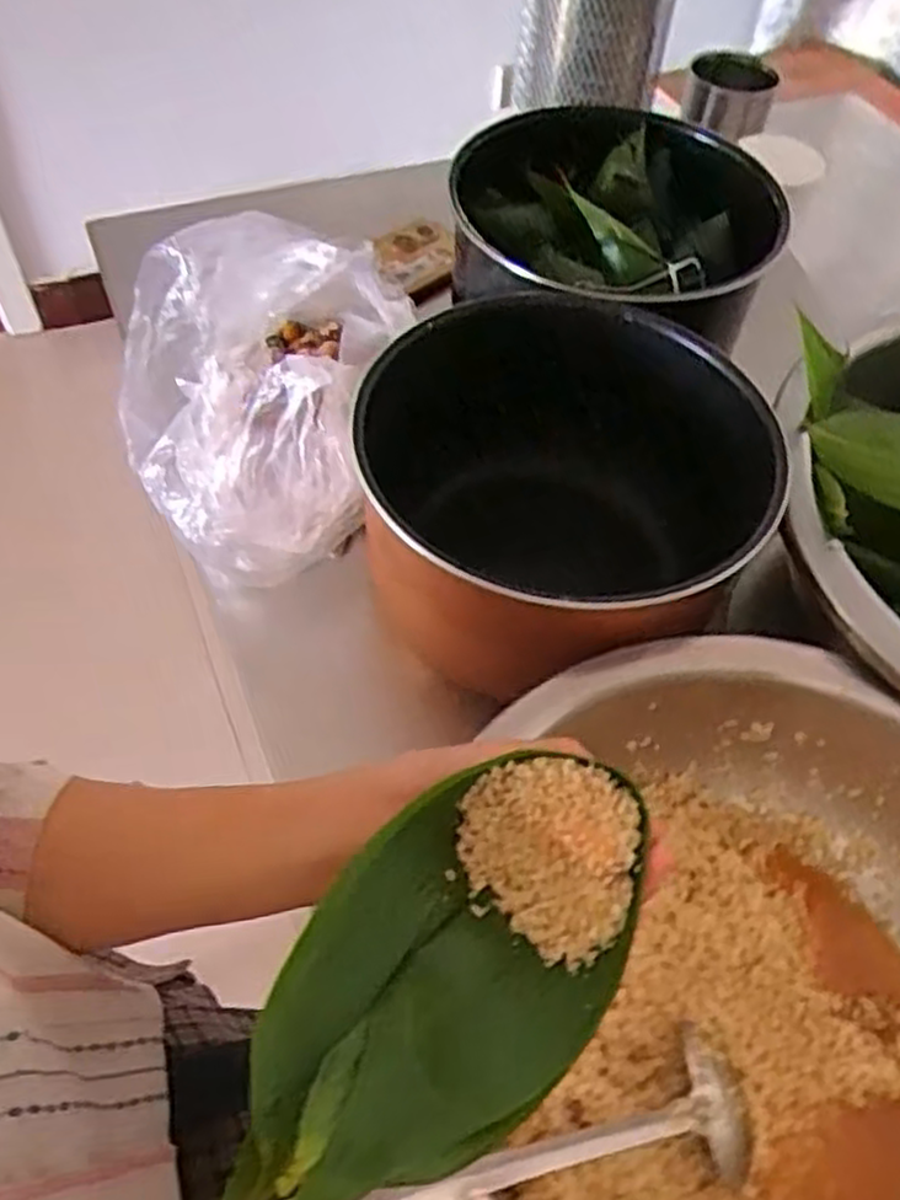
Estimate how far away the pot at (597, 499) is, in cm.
55.9
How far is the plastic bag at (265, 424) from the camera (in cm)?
60.6
